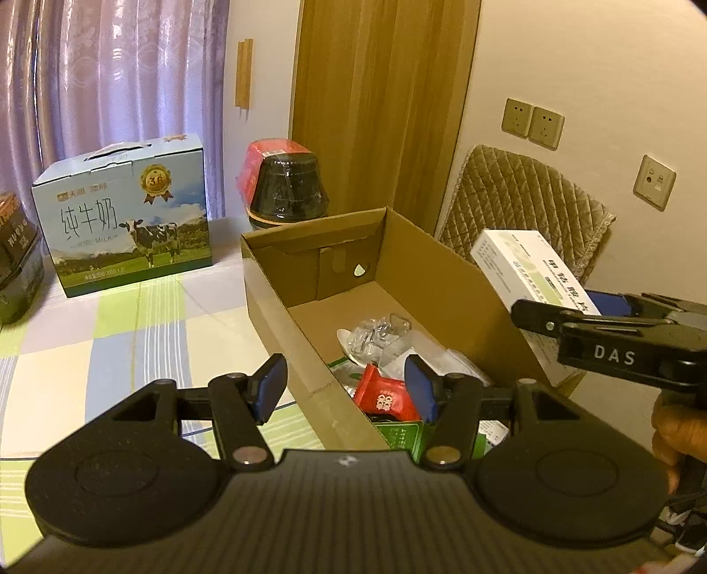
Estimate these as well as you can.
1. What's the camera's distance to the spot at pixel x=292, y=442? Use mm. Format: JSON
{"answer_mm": 302}
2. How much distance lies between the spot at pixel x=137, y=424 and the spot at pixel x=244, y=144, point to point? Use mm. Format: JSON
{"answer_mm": 1035}
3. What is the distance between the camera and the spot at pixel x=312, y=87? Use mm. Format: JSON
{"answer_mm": 580}
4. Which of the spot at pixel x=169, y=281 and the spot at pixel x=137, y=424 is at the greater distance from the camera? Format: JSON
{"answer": "spot at pixel x=169, y=281"}
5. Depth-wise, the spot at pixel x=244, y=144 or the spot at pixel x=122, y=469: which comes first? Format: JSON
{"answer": "spot at pixel x=122, y=469"}
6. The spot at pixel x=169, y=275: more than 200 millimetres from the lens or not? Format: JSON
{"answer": true}
